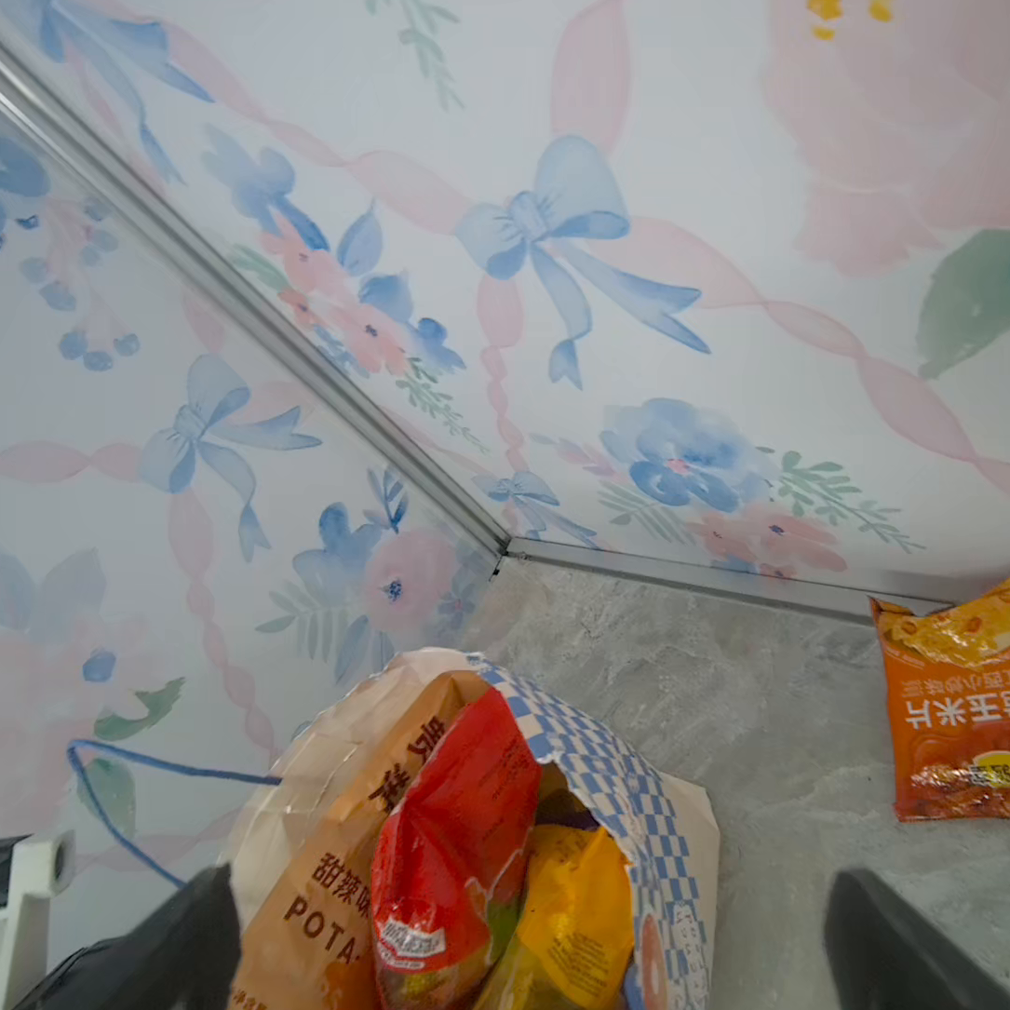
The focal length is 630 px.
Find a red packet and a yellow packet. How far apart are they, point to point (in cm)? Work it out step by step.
Red packet: pixel (454, 838), depth ≈ 34.1 cm
Yellow packet: pixel (558, 917), depth ≈ 32.7 cm
Offset across the image ≈ 6.5 cm
Depth offset = 34.1 - 32.7 = 1.4 cm
Straight-line distance = √(offset across the image² + depth offset²) = √(6.5² + 1.4²) = 6.6 cm
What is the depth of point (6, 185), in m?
0.55
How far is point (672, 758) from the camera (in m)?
0.56
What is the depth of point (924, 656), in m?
0.43
